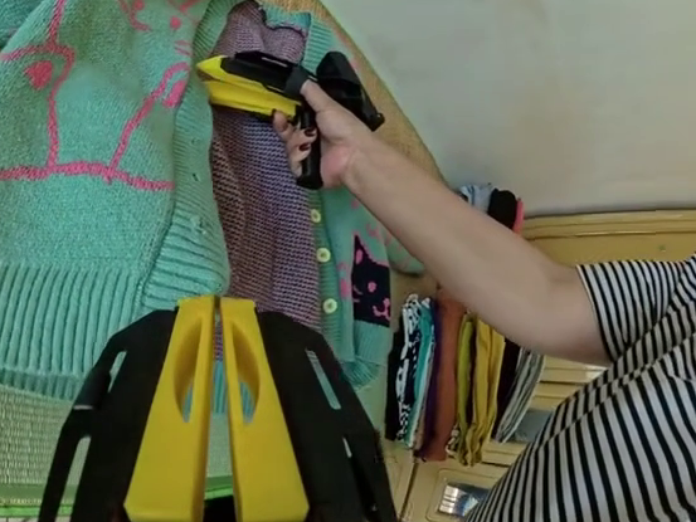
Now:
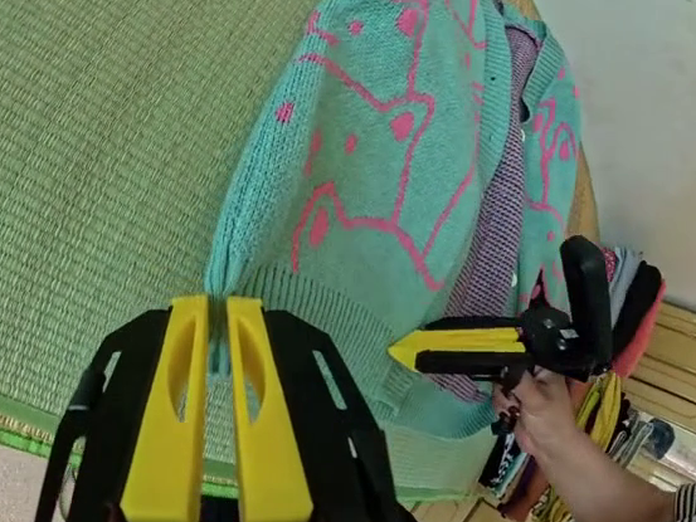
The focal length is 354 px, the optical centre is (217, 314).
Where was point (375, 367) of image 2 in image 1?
hidden
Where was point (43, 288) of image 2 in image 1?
out of view
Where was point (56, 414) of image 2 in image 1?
out of view
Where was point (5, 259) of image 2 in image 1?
out of view
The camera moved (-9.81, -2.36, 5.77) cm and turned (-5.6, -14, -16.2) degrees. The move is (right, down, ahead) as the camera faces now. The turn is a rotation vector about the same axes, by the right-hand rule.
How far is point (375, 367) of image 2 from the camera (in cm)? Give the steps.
Same point in image 1: hidden, so can't triangulate
Estimated depth: about 28.3 cm
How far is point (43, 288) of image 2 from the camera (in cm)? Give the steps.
Same point in image 1: out of view, so can't triangulate
Estimated depth: about 17.6 cm
